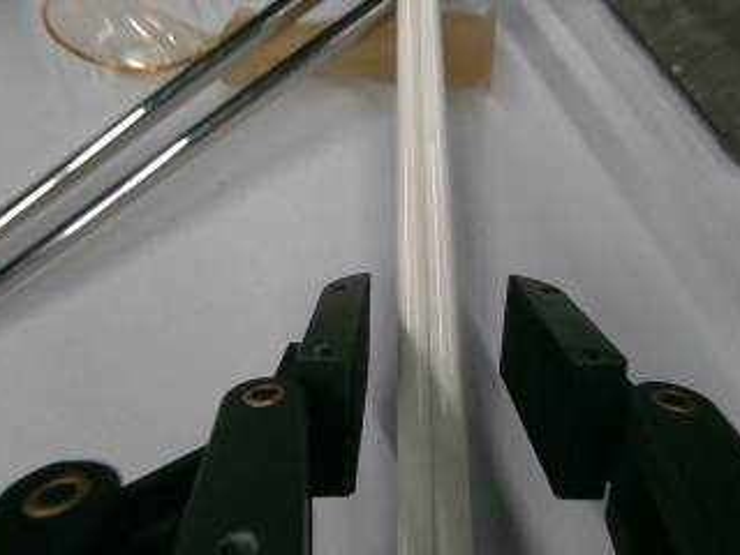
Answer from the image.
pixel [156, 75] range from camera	157 mm
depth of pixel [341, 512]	108 mm
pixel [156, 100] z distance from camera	134 mm
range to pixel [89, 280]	134 mm
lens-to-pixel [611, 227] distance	126 mm
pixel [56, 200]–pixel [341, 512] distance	115 mm
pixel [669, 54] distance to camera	135 mm
